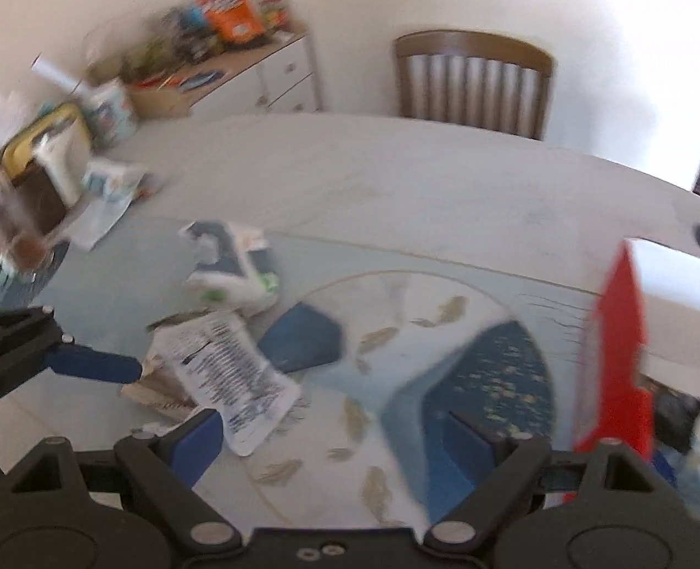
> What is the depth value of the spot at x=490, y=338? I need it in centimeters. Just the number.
32.1
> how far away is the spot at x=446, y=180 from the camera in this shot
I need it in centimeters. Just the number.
48.1
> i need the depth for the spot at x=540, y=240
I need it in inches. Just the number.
15.6
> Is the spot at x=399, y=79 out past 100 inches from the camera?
No.
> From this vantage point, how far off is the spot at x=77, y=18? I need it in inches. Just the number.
26.5
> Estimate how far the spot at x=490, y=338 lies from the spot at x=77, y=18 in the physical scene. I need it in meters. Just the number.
1.096
